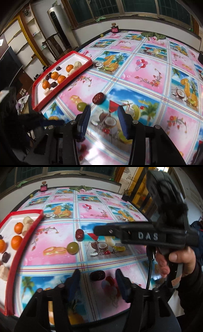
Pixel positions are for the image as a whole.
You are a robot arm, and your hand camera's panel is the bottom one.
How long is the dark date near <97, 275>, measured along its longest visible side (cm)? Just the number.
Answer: 2.8
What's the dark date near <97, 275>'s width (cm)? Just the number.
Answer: 1.8
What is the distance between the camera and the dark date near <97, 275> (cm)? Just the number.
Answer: 13.0
